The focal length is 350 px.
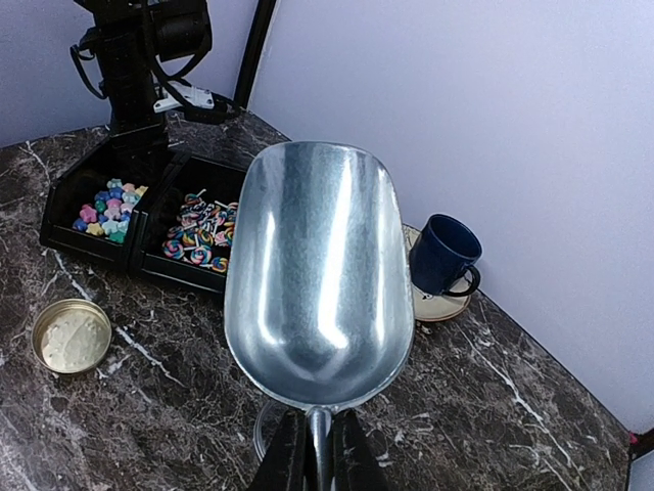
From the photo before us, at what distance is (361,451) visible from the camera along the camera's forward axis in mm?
69

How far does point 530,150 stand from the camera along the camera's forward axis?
458 millimetres

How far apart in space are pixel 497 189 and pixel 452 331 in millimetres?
242

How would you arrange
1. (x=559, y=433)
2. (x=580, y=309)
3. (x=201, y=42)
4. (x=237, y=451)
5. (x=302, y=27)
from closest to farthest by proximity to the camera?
(x=237, y=451) < (x=201, y=42) < (x=559, y=433) < (x=580, y=309) < (x=302, y=27)

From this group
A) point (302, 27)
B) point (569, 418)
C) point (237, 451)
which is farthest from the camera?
point (302, 27)

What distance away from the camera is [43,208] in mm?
376

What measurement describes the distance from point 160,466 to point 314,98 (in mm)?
701

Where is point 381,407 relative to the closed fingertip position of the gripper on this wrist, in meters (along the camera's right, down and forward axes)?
(0.067, 0.118, 0.245)

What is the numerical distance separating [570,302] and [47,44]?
1.004 metres

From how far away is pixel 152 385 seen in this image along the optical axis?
280 mm

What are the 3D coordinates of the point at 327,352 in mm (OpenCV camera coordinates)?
(3, 32, 103)

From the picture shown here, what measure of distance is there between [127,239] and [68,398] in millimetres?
171

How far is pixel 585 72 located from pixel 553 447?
0.529m

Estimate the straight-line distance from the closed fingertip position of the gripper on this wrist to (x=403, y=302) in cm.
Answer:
4.6

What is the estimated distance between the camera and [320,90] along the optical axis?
689mm

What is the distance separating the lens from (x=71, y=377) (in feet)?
0.818

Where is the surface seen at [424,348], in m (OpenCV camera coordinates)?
(0.137, 0.131, 0.421)

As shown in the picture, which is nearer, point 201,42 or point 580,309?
point 201,42

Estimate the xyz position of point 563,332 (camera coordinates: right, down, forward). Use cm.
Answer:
(42.4, 15.0, 48.8)

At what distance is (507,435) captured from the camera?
0.348m

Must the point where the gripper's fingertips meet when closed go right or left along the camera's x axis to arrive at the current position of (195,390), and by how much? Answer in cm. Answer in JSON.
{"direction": "left", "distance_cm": 11.3}

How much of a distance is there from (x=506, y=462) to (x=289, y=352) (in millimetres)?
388

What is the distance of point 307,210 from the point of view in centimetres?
12.3

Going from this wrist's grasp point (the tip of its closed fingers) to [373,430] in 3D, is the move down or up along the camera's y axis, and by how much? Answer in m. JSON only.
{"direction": "down", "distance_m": 0.133}

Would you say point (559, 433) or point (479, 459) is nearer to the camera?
point (479, 459)

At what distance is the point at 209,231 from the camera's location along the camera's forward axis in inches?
17.06

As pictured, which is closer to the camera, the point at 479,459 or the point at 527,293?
the point at 479,459
